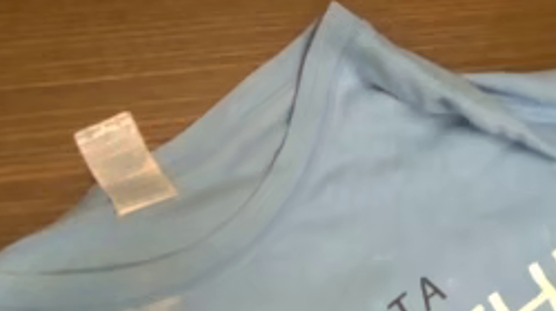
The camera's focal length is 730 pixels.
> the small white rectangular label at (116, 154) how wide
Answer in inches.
1.0 in
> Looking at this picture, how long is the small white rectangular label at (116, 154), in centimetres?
4.4 cm
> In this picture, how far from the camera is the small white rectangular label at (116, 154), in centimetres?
32.4 cm
